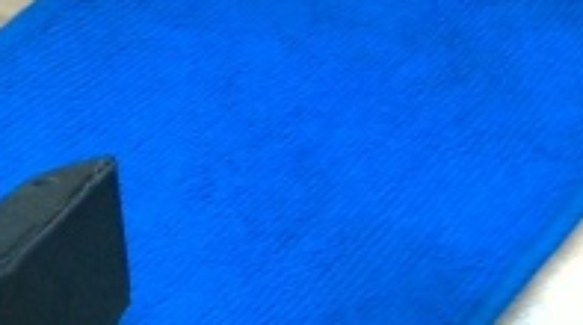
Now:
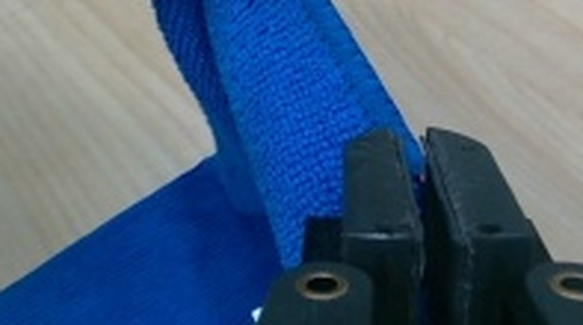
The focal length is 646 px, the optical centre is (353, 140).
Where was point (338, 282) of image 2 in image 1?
on the gripper
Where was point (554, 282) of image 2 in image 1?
on the gripper
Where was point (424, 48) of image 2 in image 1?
out of view
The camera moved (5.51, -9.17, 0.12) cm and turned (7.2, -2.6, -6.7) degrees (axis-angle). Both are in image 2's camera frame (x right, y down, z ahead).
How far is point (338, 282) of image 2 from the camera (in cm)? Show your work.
Same point in image 1: it moves with the camera, so can't triangulate
Depth by eye: about 6.9 cm
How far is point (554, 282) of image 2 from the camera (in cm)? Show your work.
Same point in image 1: it moves with the camera, so can't triangulate
Depth by eye: about 6.8 cm
